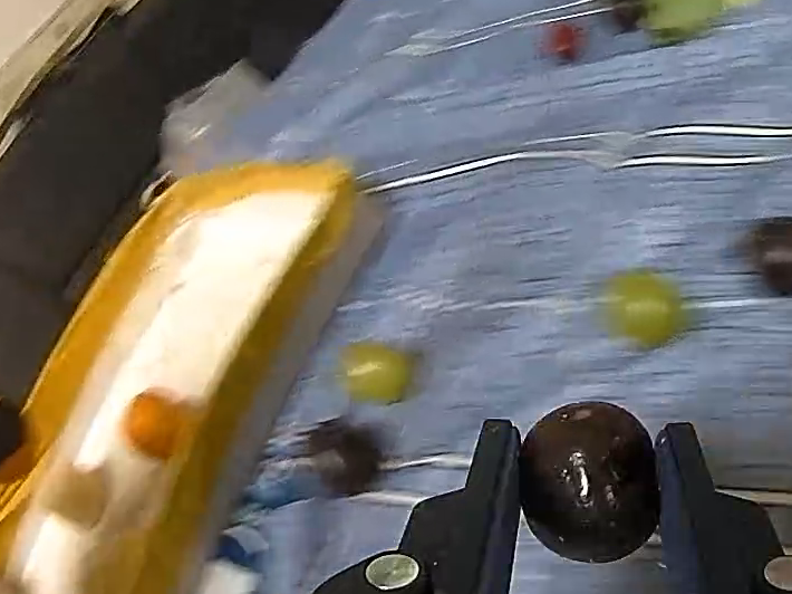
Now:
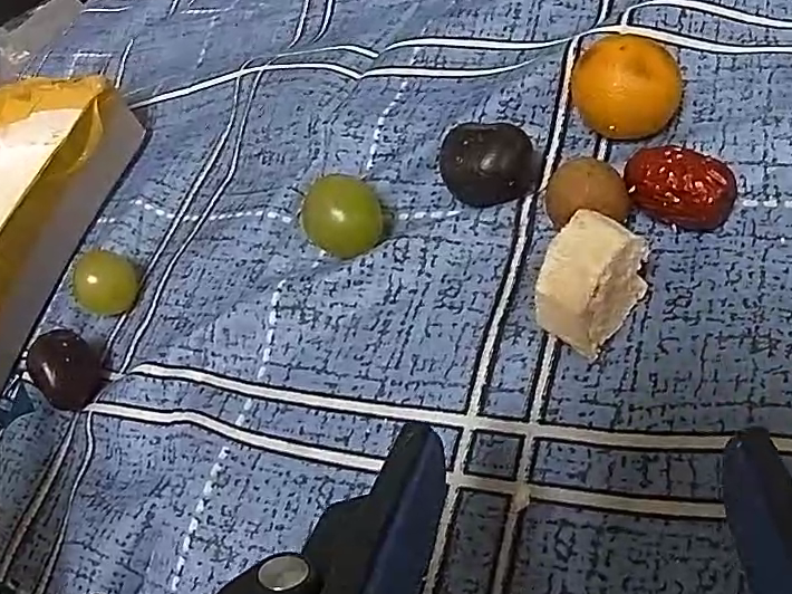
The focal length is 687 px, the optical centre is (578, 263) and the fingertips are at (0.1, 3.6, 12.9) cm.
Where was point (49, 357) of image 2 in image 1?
[324, 448]
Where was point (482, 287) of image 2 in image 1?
out of view
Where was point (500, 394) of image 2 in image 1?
out of view
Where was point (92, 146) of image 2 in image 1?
[341, 233]
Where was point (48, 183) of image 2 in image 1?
[302, 270]
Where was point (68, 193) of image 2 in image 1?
[320, 280]
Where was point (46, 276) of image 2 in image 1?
[292, 362]
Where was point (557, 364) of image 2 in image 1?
out of view
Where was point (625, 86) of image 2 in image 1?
out of view
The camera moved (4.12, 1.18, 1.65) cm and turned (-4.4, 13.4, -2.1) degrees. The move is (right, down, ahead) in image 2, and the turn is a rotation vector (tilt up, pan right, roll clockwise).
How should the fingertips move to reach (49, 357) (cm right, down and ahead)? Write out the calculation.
In image 1: (324, 448)
Lens distortion: too large to triangulate
Depth ≈ 17.9 cm
Right of the camera ≈ -17.8 cm
Down from the camera ≈ 3.2 cm
Offset = (right, down, depth) - fingertips = (-17.8, 3.2, 17.9) - (0.1, 3.6, 12.9) = (-17.9, -0.4, 5.0) cm
Between the fingers? no
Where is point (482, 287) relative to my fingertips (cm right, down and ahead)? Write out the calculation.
In image 1: out of view, so can't triangulate
Depth ≈ 18.3 cm
Right of the camera = (x - centre x) × depth / focal length = (482 - 578) × 18.3 / 687 = -2.6 cm
Down from the camera = (y - centre y) × depth / focal length = (287 - 263) × 18.3 / 687 = 0.6 cm
Offset = (right, down, depth) - fingertips = (-2.6, 0.6, 18.3) - (0.1, 3.6, 12.9) = (-2.7, -3.0, 5.4) cm
Between the fingers? no
